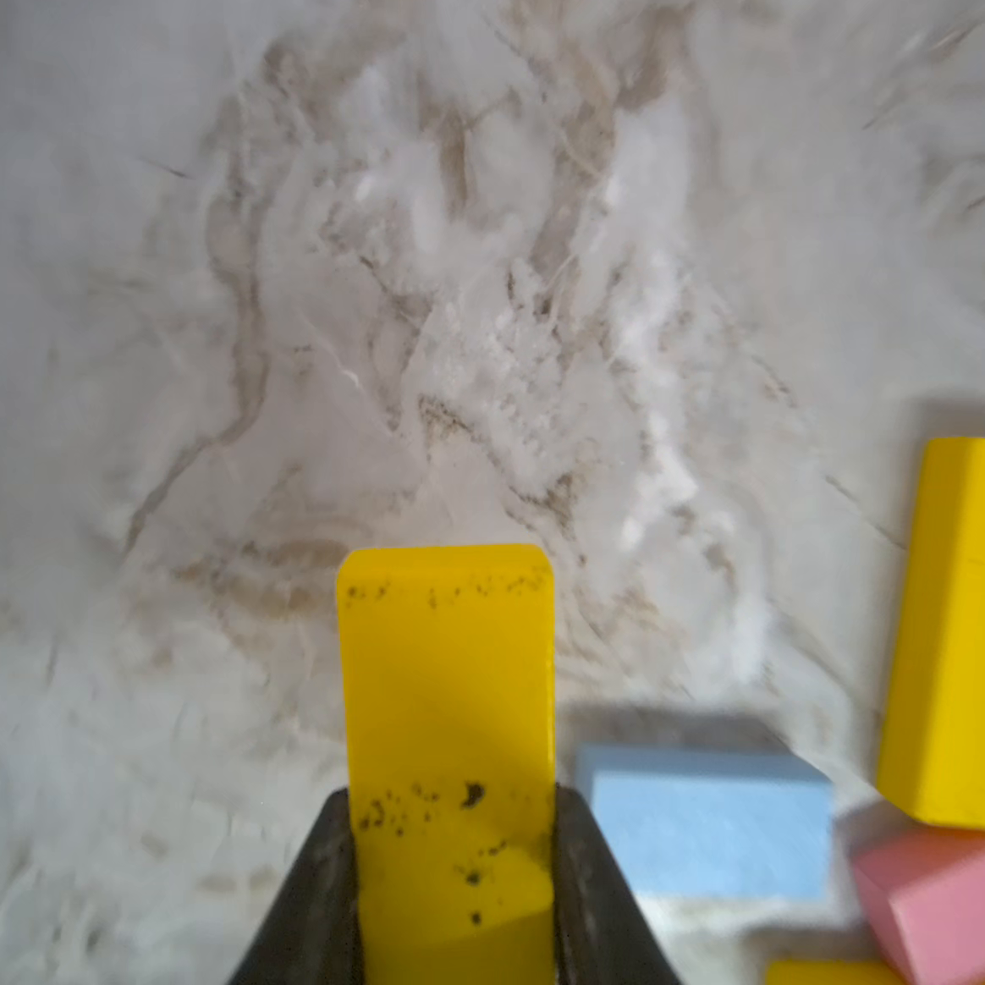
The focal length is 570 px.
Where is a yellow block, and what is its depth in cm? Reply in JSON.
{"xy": [447, 619], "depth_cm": 7.8}
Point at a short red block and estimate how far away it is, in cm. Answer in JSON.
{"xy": [971, 898], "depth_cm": 14.2}
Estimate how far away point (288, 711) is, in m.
0.145
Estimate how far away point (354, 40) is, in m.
0.139
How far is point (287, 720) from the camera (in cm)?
14.5
